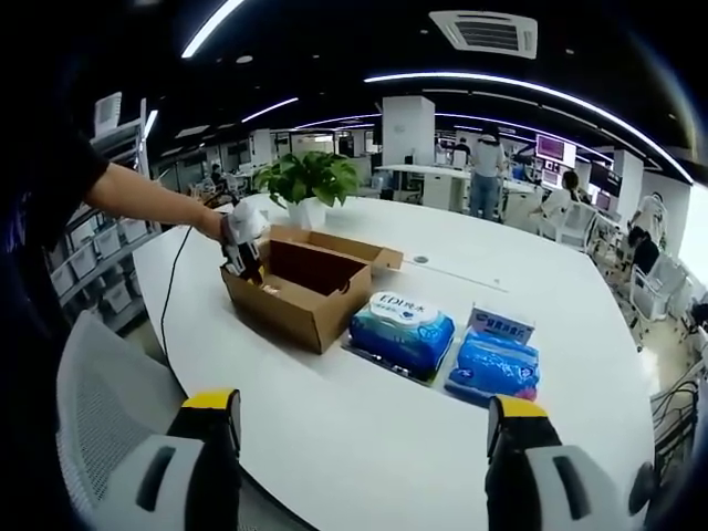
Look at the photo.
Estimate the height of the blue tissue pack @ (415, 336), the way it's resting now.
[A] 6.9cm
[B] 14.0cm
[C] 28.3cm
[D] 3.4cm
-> A
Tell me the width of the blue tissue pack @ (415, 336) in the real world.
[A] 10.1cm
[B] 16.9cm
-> A
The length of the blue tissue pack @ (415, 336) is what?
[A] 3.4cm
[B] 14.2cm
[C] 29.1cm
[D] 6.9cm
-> B
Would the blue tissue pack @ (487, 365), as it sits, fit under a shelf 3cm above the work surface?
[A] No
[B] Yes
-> A
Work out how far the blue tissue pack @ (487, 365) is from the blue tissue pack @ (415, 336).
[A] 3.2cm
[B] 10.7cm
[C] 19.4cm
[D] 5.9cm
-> B
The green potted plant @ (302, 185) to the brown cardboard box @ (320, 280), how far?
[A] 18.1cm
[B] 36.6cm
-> B
